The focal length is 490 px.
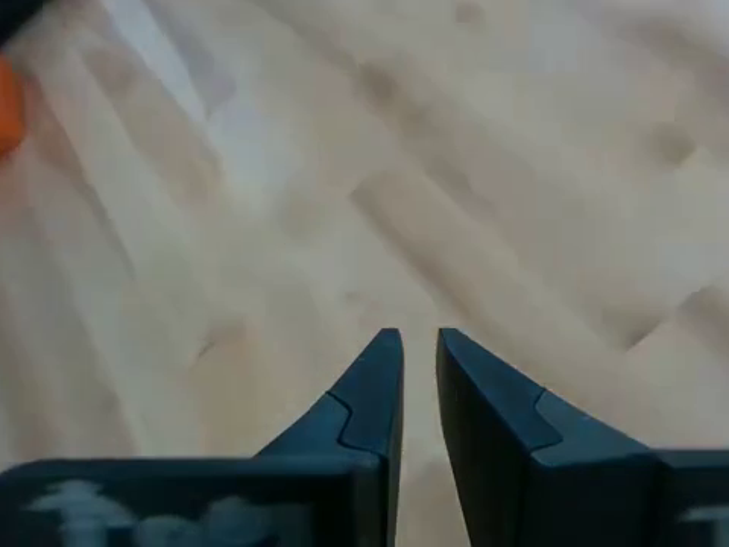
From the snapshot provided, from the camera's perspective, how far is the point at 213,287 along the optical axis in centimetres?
29.3

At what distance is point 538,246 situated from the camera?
23.1 centimetres

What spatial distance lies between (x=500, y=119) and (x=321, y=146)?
106mm

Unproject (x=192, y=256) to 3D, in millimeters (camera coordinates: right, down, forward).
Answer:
(-106, -11, 307)

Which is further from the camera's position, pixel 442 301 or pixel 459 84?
pixel 459 84

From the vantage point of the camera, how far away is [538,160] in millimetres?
245

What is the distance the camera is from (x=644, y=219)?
0.217 meters

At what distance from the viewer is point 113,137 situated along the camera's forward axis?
0.377 m

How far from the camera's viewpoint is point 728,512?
3.5 centimetres

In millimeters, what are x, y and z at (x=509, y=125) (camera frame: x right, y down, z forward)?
(77, -78, 258)

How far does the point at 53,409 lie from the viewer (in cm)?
30.7

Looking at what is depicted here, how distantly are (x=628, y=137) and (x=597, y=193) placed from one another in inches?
1.29

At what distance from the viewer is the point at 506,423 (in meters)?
0.066

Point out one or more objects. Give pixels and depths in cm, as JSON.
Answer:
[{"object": "table", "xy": [535, 198], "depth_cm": 23.9}]

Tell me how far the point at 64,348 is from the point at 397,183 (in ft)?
0.776

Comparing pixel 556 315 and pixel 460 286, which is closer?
pixel 556 315

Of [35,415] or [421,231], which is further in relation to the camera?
[35,415]

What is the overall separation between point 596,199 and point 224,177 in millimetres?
221
